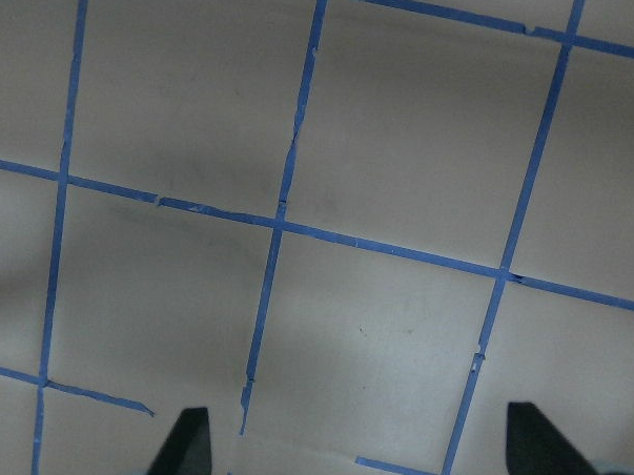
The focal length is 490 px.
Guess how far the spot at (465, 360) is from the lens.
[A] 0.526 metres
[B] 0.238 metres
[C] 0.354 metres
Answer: [A]
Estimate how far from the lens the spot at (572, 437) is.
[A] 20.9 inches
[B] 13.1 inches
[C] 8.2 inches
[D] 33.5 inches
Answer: [A]
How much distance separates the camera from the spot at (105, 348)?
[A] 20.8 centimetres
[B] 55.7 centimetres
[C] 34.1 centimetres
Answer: [B]
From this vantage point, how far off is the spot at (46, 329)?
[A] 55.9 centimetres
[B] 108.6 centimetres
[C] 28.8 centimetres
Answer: [A]
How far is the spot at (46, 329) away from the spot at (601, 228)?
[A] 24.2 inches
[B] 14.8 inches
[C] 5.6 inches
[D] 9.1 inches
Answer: [A]
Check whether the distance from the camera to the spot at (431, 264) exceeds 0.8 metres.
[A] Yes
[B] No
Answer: [B]
